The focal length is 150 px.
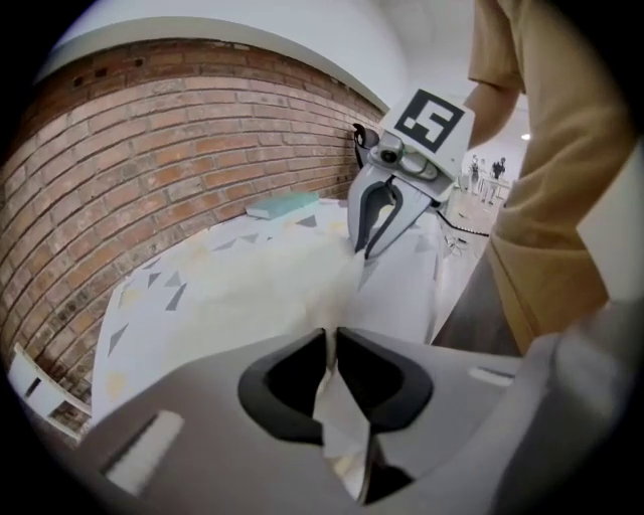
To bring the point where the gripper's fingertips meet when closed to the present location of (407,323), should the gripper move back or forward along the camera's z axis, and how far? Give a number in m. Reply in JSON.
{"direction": "forward", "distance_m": 0.027}

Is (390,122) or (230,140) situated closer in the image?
(390,122)

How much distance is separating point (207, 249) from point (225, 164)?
0.313 m

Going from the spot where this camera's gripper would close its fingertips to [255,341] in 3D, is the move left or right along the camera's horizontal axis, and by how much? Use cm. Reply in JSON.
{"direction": "left", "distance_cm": 8.0}

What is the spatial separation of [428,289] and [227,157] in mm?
642

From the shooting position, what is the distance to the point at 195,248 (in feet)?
1.087

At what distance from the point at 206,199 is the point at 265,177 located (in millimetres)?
241

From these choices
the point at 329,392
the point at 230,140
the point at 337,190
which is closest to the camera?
the point at 329,392

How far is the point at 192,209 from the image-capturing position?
0.376 meters

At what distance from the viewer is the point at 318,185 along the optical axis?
79.8cm

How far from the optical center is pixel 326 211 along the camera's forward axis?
457mm

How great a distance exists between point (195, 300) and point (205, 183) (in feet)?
1.328

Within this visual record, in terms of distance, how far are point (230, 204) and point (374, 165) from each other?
50.9cm

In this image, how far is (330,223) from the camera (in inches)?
14.54

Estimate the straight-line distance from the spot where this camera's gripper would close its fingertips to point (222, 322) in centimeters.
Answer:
13.9

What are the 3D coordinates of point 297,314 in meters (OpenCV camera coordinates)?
(-0.030, 0.066, 0.160)

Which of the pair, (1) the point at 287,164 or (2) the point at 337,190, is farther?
(2) the point at 337,190

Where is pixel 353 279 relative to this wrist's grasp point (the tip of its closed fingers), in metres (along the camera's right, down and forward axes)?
(0.027, -0.025, 0.068)

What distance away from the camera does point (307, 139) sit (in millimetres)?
638

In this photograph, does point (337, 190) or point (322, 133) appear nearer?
point (322, 133)

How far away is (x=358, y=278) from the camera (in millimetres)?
180

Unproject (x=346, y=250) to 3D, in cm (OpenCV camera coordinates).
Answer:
(3.9, -0.8, 25.9)

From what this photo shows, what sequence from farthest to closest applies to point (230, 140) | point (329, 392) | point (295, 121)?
1. point (295, 121)
2. point (230, 140)
3. point (329, 392)

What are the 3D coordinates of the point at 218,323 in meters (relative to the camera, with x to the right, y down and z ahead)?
(-0.127, 0.082, 0.151)

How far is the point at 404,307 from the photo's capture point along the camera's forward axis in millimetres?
153

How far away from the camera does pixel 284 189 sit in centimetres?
63.5

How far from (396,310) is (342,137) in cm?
107.3
